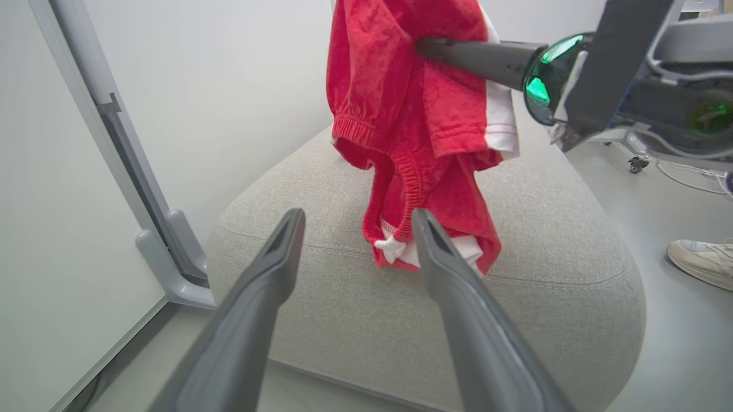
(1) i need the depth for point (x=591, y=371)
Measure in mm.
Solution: 258 millimetres.
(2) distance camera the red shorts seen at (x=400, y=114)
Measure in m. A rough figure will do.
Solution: 0.21 metres.
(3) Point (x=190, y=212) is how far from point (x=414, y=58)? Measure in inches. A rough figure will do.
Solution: 27 inches.
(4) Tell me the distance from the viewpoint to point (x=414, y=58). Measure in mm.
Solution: 196 millimetres.
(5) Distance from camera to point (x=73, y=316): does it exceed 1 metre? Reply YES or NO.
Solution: NO.
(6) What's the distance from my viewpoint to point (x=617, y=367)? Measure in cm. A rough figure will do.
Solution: 26 centimetres.
